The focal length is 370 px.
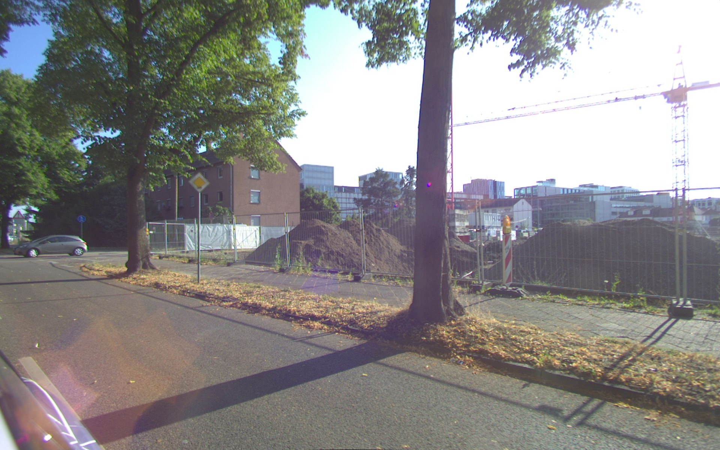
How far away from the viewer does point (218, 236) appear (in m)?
27.5

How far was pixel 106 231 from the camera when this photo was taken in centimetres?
3605

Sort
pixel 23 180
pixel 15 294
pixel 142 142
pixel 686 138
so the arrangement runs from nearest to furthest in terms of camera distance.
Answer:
pixel 15 294
pixel 142 142
pixel 23 180
pixel 686 138

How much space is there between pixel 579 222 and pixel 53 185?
52.7 m

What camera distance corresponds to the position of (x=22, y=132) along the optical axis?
36956mm

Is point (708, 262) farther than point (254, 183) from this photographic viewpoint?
No

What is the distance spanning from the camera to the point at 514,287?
784 centimetres

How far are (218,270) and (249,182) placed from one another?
2951cm

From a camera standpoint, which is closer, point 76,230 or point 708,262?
point 708,262

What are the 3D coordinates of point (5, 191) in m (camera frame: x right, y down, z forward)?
(-36.21, -3.29, 38.76)

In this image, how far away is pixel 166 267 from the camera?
51.7 ft

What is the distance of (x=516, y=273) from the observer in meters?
8.03

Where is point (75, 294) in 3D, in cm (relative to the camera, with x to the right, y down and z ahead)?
(-682, 169, 915)

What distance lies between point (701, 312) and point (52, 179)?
182 feet

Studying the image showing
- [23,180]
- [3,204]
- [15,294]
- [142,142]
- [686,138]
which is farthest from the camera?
[686,138]

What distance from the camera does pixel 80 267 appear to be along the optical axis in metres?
16.4

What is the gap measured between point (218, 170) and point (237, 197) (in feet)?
15.6

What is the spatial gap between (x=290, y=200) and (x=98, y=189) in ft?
66.3

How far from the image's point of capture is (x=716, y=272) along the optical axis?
485 inches

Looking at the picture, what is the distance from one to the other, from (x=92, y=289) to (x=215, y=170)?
34744 millimetres

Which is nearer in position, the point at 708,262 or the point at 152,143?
the point at 152,143

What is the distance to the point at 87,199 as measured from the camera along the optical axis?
129ft

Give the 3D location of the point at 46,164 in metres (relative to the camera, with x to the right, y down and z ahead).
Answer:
(-33.60, -6.26, 40.82)
